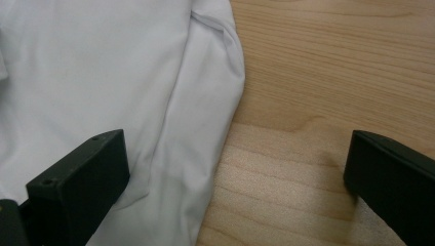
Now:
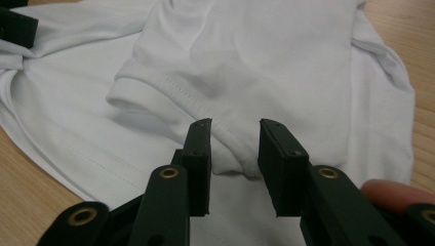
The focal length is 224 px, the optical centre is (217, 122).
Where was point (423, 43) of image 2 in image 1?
[268, 24]
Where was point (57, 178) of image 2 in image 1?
out of view
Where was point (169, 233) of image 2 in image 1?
on the gripper
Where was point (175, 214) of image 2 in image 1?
on the gripper
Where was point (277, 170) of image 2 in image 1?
on the gripper
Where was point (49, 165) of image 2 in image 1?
out of view
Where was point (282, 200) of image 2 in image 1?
on the gripper
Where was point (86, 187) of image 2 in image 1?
out of view
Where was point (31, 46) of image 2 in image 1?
moved
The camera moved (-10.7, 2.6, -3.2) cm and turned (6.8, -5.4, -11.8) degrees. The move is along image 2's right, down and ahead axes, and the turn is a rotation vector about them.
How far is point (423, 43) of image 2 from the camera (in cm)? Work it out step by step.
In image 1: (268, 24)
Lens distortion: small
Corrected for the turn = (268, 24) rotated by (-6.8, 5.4, 11.8) degrees = (304, 66)
Disparity in x = 304 - 423 = -119 px
Pixels from centre = 304 - 217 = 87 px
Depth = (focal length * move right - pixels from centre * move ahead) / disparity = (224 * (-10.7) - 87 * (-3.2)) / (-119) = (-2396.8 - (-278.4)) / (-119) = -2118.4 / (-119) = 17.8 cm
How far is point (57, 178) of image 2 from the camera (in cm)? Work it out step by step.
In image 1: out of view, so can't triangulate
Estimated depth: about 11.2 cm
